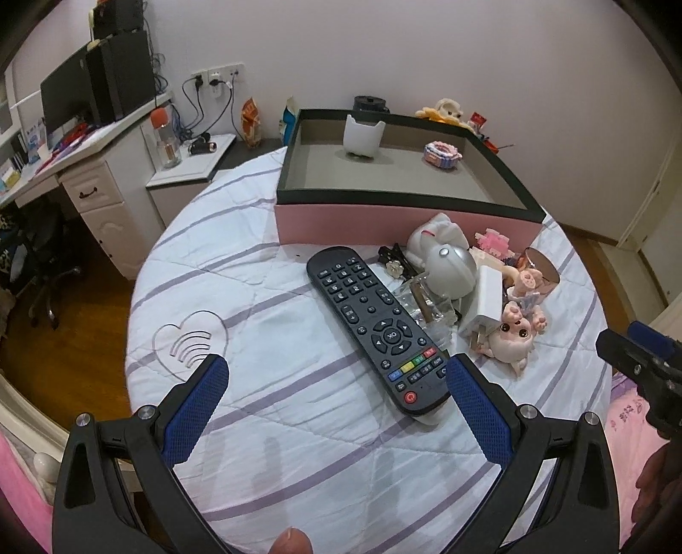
- what is distance of the surface at (325,406) to the camera
Measure in cm. A rough figure will do.
= 16
- Could you estimate how far the surface at (242,269) is from the camera? Measure in cm. A rough figure will do.
= 22
- From the camera's point of view, is the surface at (530,177) more than 70 cm away? Answer yes or no.
= yes
- Report the depth value at the surface at (505,296). Measure in cm. A rough figure will do.
= 18
- quick check: the surface at (360,144) or the surface at (230,419) closer to cam?
= surface at (230,419)
- camera to the surface at (365,151) distance pls
Measure in cm. A rough figure will do.
= 33
- How long would a straight line from the surface at (325,406) to the surface at (230,419) be? Measure in cm. A rough figure will do.
= 6
- How far is the surface at (505,296) away from the surface at (360,144)? Measure in cm. A rough figure will do.
= 26
